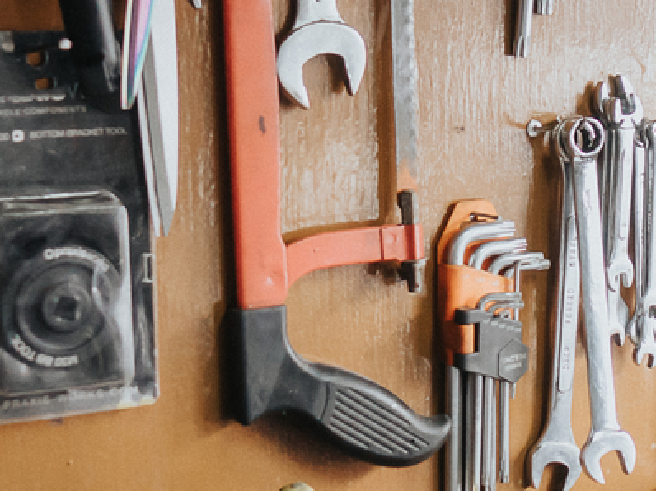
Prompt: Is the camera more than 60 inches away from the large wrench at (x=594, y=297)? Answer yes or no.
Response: No.

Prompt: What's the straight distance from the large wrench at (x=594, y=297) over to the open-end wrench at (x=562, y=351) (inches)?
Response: 1.3 inches.

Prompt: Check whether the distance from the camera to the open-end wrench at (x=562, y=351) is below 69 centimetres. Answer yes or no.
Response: No.

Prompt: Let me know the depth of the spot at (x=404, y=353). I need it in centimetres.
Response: 94.1 centimetres.

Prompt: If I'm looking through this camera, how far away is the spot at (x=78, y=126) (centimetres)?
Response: 84.7 centimetres.

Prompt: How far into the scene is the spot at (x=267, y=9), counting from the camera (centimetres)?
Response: 87.7 centimetres.

